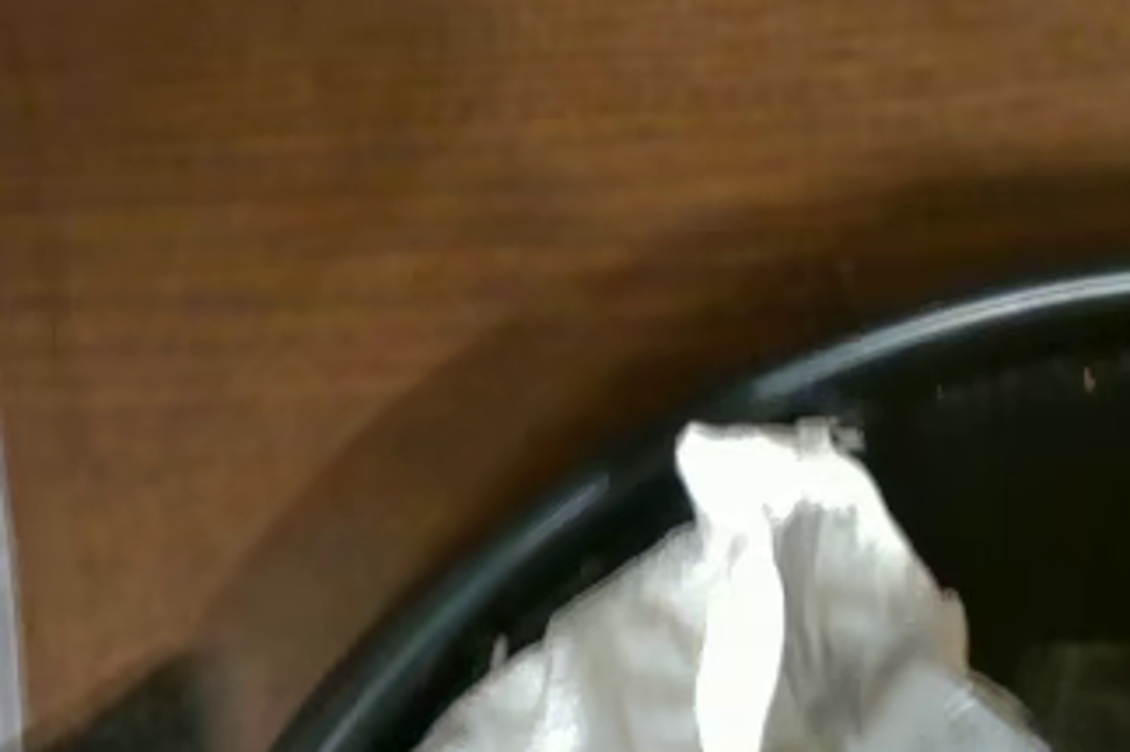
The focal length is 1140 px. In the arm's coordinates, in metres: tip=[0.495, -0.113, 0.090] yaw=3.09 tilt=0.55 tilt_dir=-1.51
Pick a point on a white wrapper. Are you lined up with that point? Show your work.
White wrapper: pixel (708, 701)
Going straight down, the gripper lands at: (663, 589)
Error right in the image ~ 0.007 m
Error up in the image ~ -0.015 m
Image right, in the arm's axes = (cos(yaw), sin(yaw)) = (cos(3.09), sin(3.09)) = (-0.999, 0.052)
Image up, in the arm's axes = (-sin(yaw), cos(yaw)) = (-0.052, -0.999)
Move = error right * image right + error up * image up = 0.007 * (-0.999, 0.052) + (-0.015) * (-0.052, -0.999) = (-0.006, 0.015) m
Target = tip + move = (0.495, -0.113) + (-0.006, 0.015) = (0.489, -0.098) m
Distance to move = sqrt((-0.006)**2 + 0.015**2) = 0.016 m
Lined up (within 0.02 m)? 0.016 < 0.02, so yes
